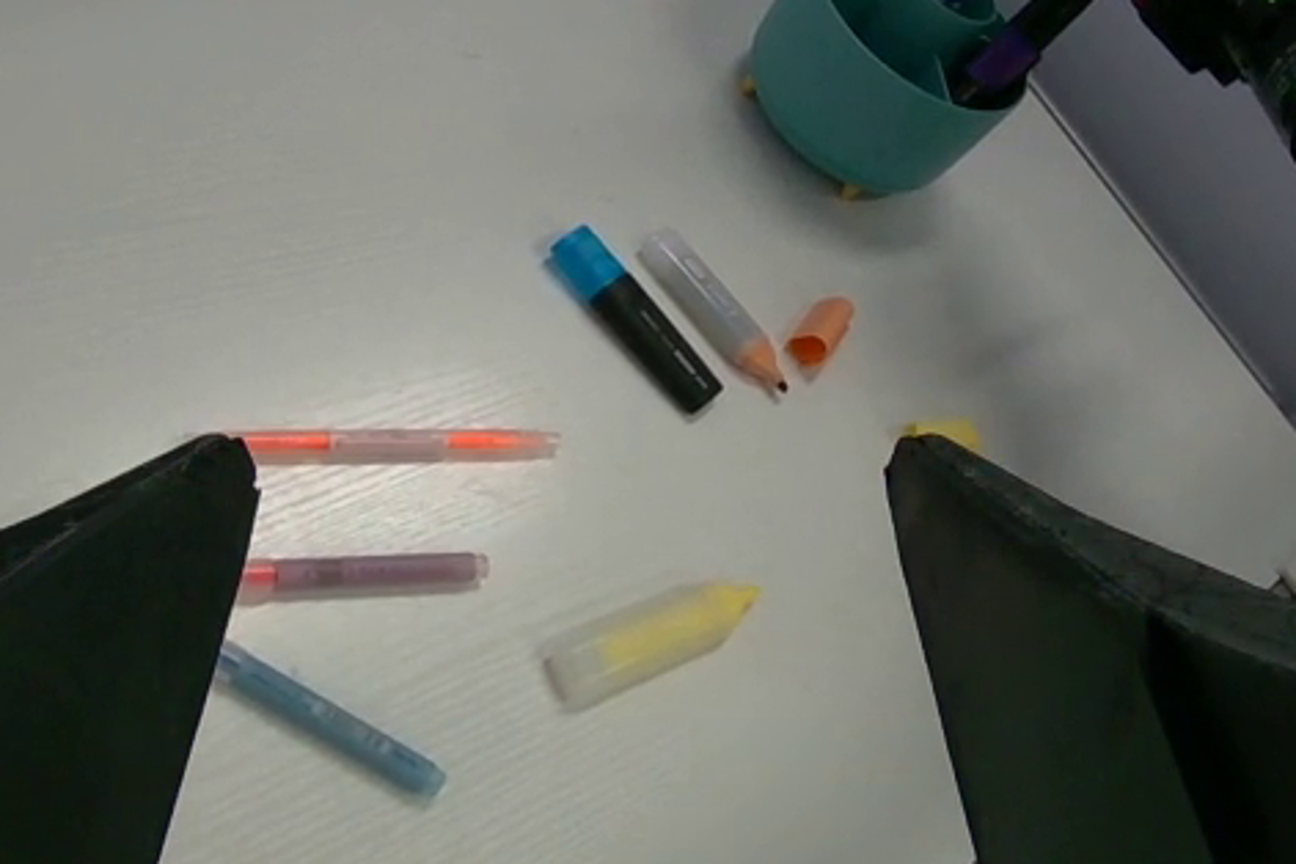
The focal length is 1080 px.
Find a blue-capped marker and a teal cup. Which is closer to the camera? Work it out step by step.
Blue-capped marker: pixel (587, 265), depth ≈ 51.0 cm
Teal cup: pixel (857, 48), depth ≈ 56.8 cm
Comparison: 51.0 < 56.8
Closer: blue-capped marker
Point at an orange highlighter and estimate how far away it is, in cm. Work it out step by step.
Position in the image: (667, 254)
Edges: (651, 238), (783, 390)
Apparent size = √((783 − 651)² + (390 − 238)²) = 201 px
Real size ≈ 10.1 cm
Distance = focal length × real size ÷ apparent size = 1080 × 10.1 ÷ 201 = 54.3 cm
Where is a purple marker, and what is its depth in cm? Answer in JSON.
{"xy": [312, 576], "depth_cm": 38.7}
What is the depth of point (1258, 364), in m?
0.804
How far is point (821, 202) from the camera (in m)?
0.635
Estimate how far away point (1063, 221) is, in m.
0.743
